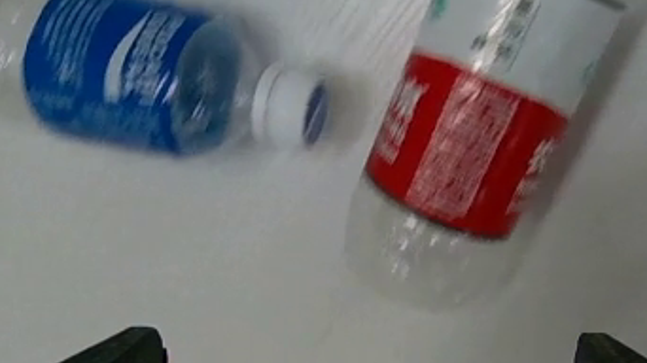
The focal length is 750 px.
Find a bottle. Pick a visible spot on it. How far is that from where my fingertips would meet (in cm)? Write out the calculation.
Where the fingertips would meet: pixel (363, 348), depth ~ 14.9 cm
Bottle: pixel (549, 25), depth ~ 23.1 cm
Ahead = object depth - fingertip depth = 23.1 - 14.9 = 8.2 cm
Right of the fingertips ~ 5.5 cm
Down from the fingertips ~ -9.1 cm
Total distance = sqrt(ahead**2 + right**2 + down**2) = sqrt(8.2**2 + 5.5**2 + (-9.1)**2) = 13.4 cm
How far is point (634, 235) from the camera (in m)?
0.301
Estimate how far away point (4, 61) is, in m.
0.353
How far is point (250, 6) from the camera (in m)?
0.315
